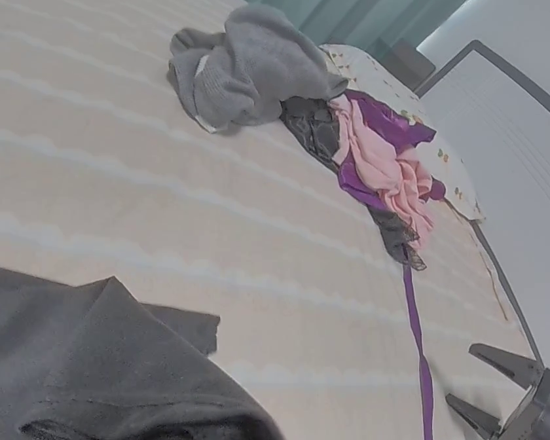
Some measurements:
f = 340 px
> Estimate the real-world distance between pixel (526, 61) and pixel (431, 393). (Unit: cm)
124.8 cm.
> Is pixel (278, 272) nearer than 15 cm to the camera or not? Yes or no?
No.
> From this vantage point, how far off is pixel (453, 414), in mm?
327 mm.
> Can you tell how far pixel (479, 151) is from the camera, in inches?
40.2 in.
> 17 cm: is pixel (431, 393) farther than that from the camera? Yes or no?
Yes.
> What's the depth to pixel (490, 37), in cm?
117.7 cm.
